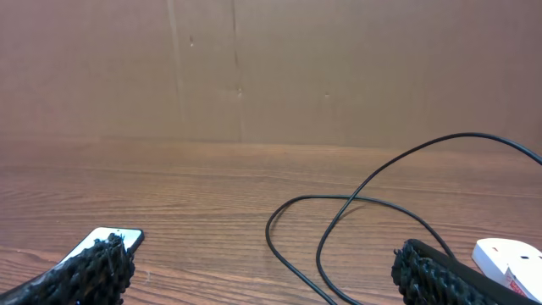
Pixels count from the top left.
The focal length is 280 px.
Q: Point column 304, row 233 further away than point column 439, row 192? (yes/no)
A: no
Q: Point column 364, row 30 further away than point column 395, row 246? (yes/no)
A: yes
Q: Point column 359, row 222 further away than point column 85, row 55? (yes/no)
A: no
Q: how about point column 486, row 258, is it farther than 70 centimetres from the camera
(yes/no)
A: no
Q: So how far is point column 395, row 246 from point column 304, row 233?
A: Somewhere around 11.5 centimetres.
